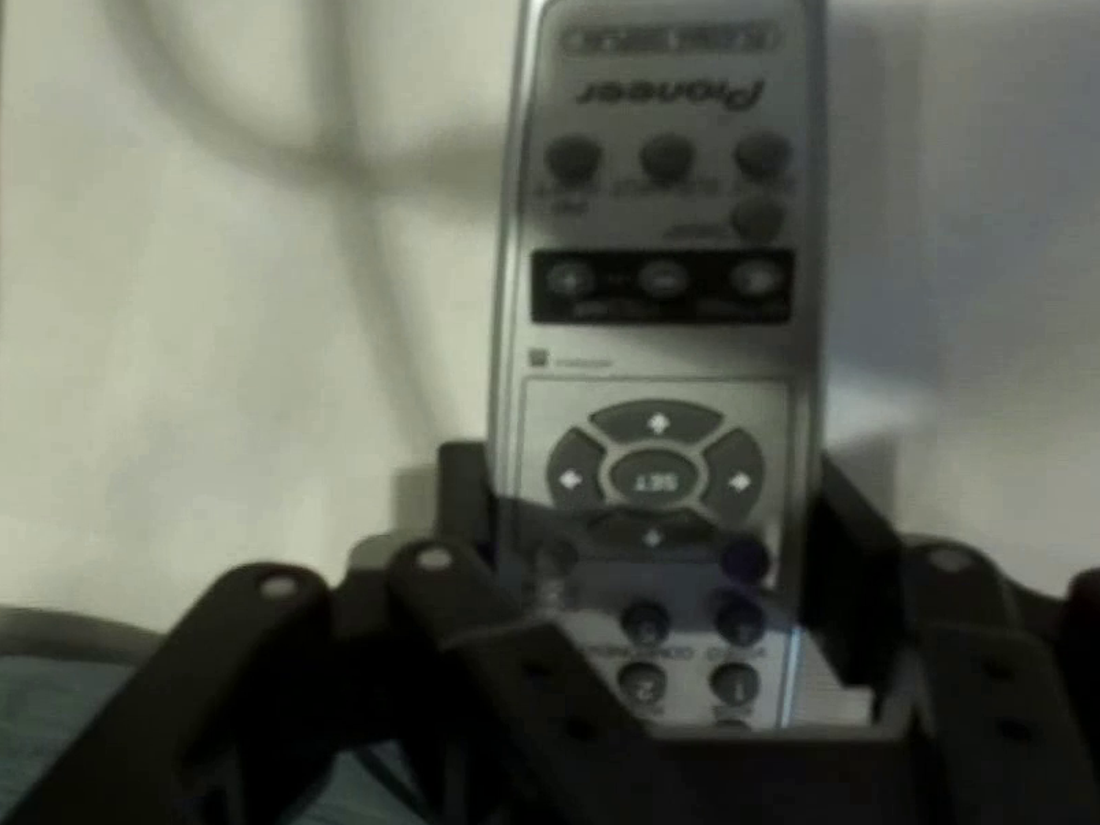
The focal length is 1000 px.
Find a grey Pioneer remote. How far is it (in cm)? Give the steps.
Position in the image: (656, 417)
Endpoints: (497, 313), (819, 320)
Apparent size = sqrt((819 - 497)**2 + (320 - 313)**2) = 322 px
Actual size ~ 4.3 cm
Distance = focal length * actual size / apparent size = 1000 * 4.3 / 322 = 13.4 cm
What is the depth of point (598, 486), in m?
0.140
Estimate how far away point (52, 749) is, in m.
0.147
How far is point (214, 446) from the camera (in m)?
0.166
